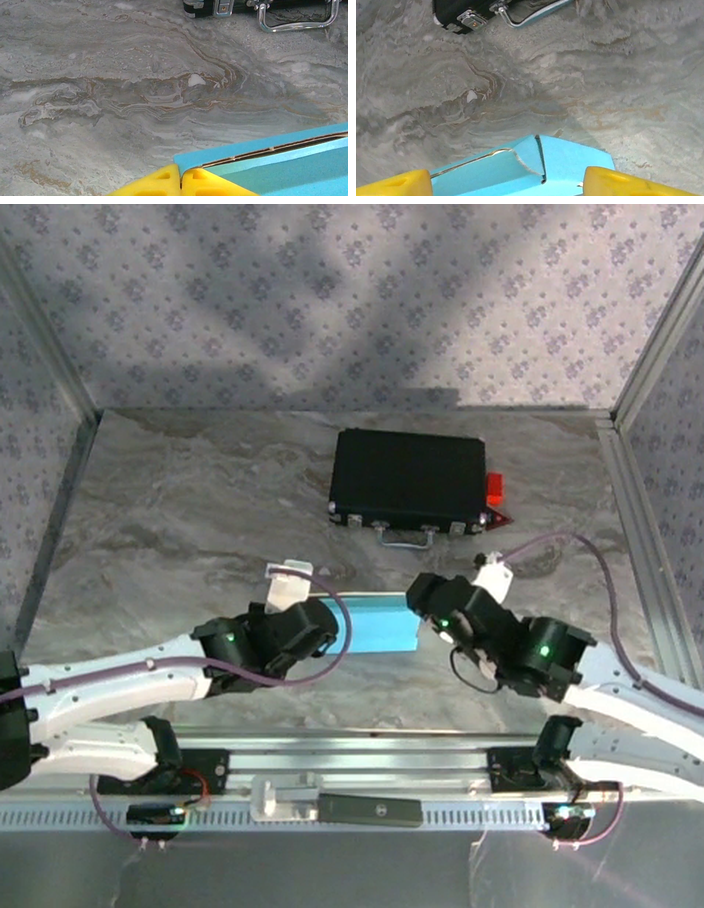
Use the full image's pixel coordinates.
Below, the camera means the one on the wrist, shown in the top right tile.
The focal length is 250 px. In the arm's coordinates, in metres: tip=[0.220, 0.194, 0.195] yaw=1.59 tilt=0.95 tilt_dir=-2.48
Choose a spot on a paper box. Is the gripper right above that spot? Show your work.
Paper box: pixel (568, 159)
Spot straight below the gripper: (634, 163)
Gap right in the image ≈ -0.016 m
Gap up in the image ≈ 0.006 m
Image right, in the arm's axes = (cos(yaw), sin(yaw)) = (cos(1.59), sin(1.59)) = (-0.019, 1.000)
Image up, in the arm's axes = (-sin(yaw), cos(yaw)) = (-1.000, -0.019)
Move = gap right × image right + gap up × image up = -0.016 × (-0.019, 1.000) + 0.006 × (-1.000, -0.019) = (-0.006, -0.016) m
New position = tip + move = (0.220, 0.194) + (-0.006, -0.016) = (0.214, 0.178) m
Length of the move = √((-0.006)² + (-0.016)²) = 0.017 m
Lined up (within 0.02 m)? 0.017 < 0.02, so yes
